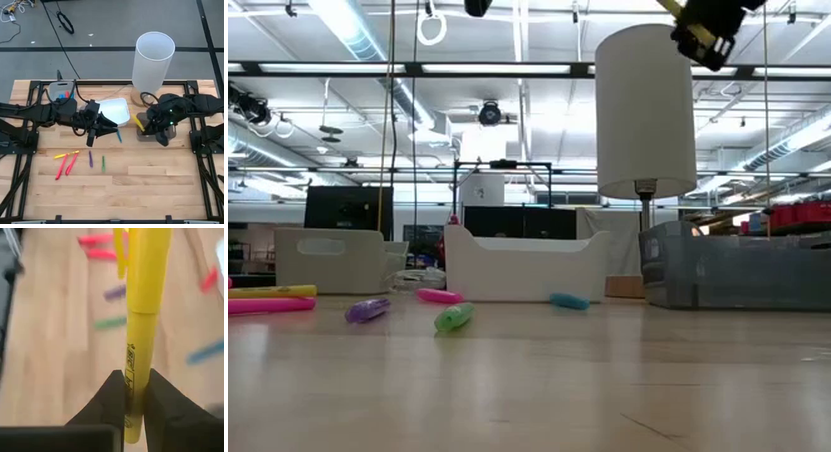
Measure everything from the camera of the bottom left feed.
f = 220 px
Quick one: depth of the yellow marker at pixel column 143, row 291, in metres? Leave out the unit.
0.068
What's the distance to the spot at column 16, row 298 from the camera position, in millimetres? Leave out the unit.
527
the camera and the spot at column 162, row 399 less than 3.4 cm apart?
Nope
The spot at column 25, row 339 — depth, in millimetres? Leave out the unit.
472
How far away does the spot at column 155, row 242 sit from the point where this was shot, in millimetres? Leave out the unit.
60
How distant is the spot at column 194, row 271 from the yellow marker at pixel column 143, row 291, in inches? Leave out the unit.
14.9
